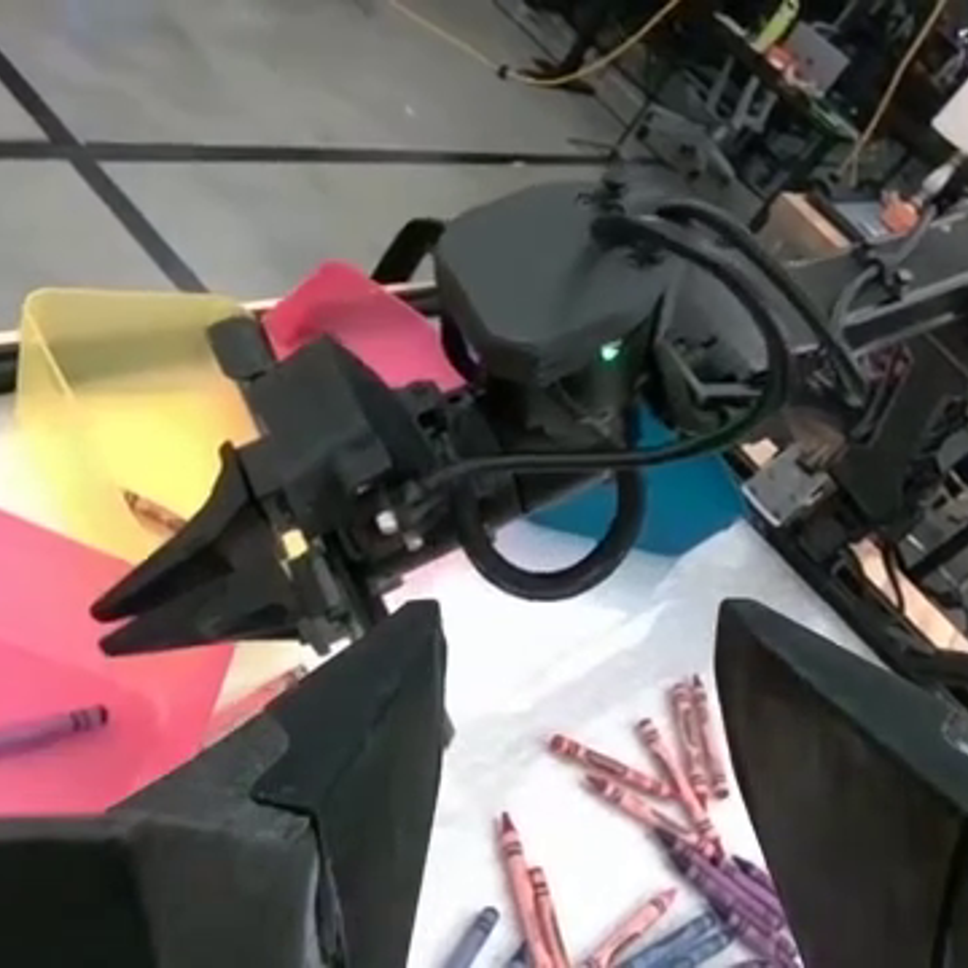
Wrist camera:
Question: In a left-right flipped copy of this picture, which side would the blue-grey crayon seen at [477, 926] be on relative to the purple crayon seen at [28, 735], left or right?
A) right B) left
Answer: B

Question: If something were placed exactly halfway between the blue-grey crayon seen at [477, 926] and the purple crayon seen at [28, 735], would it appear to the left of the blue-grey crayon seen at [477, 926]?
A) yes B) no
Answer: A

